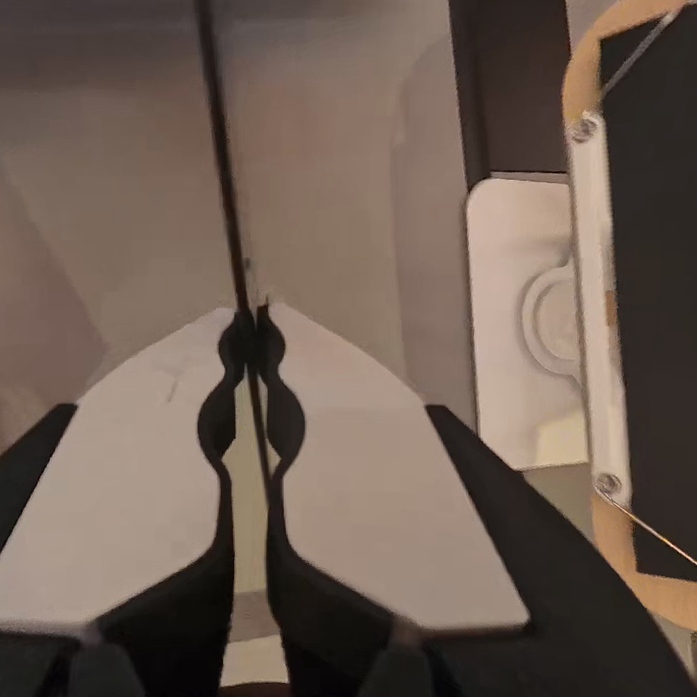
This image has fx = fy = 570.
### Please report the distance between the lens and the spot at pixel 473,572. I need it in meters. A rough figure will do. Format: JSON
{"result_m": 0.07}

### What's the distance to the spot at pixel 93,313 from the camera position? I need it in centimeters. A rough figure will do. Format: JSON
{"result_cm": 33}

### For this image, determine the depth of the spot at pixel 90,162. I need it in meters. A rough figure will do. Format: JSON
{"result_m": 0.34}

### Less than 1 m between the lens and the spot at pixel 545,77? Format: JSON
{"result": true}

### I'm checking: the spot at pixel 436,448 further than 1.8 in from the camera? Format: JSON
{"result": true}

